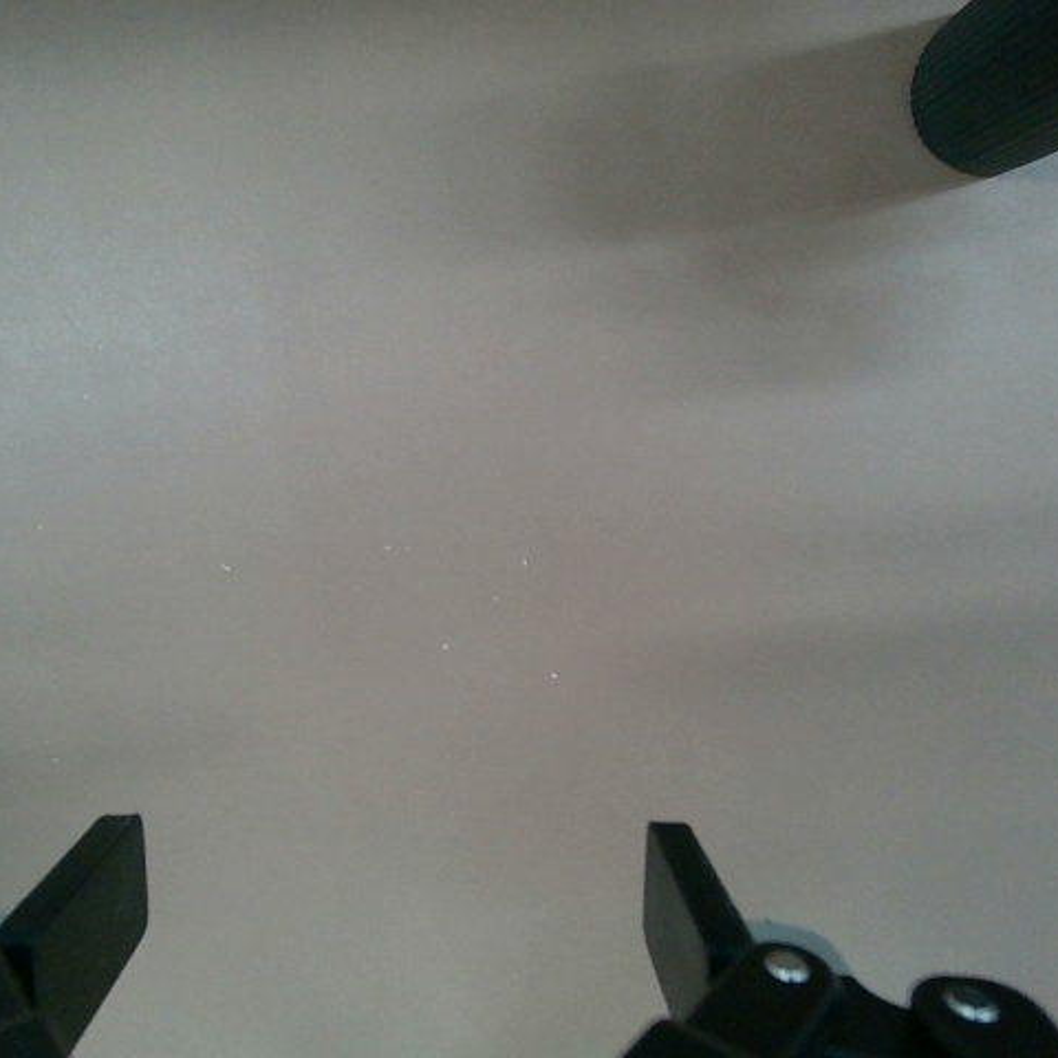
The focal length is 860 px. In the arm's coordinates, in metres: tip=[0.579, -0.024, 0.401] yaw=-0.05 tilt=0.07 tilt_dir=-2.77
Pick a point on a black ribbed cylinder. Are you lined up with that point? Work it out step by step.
Black ribbed cylinder: pixel (1019, 78)
Where the gripper would land: (476, 534)
Gap right in the picture ≈ 0.258 m
Gap up in the picture ≈ 0.232 m
Picture right, in the arm's axes = (cos(yaw), sin(yaw)) = (cos(-0.05), sin(-0.05)) = (0.999, -0.050)
Picture up, in the arm's axes = (-sin(yaw), cos(yaw)) = (0.050, 0.999)
Move = gap right × picture right + gap up × picture up = 0.258 × (0.999, -0.050) + 0.232 × (0.050, 0.999) = (0.269, 0.219) m
Goal = tip + move = (0.579, -0.024) + (0.269, 0.219) = (0.848, 0.195) m
Distance to move = √(0.269² + 0.219²) = 0.347 m
Lined up (within 0.02 m)? 0.347 ≥ 0.02, so no
